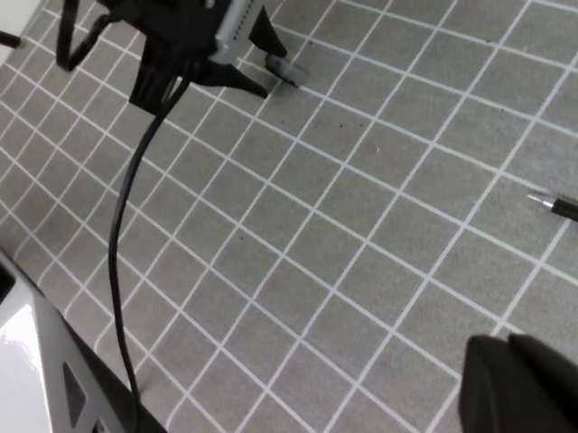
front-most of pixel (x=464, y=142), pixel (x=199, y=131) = pixel (x=464, y=142)
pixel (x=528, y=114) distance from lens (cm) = 35.1
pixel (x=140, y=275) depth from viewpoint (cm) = 42.0
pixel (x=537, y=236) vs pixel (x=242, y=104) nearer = pixel (x=537, y=236)
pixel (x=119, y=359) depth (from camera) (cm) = 40.4
